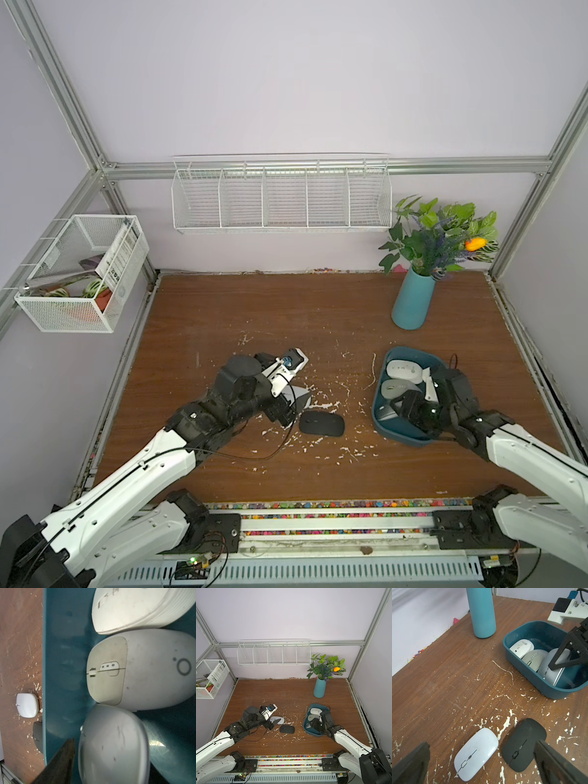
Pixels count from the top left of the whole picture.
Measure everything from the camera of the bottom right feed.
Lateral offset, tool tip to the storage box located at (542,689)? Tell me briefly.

I'd say 161 millimetres right.

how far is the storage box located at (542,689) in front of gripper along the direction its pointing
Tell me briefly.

Something like 183 millimetres.

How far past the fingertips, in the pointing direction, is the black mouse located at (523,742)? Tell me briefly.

Close to 95 millimetres.

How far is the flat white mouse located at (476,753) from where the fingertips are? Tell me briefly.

Roughly 172 millimetres.

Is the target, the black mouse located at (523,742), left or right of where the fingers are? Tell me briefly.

Right.

